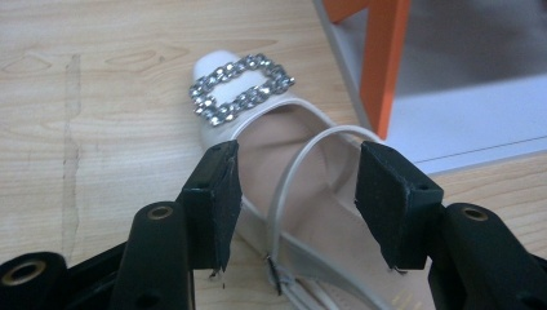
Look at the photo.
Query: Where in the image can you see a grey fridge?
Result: The camera can't see the grey fridge from here.
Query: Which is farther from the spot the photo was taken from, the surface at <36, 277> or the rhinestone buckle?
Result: the rhinestone buckle
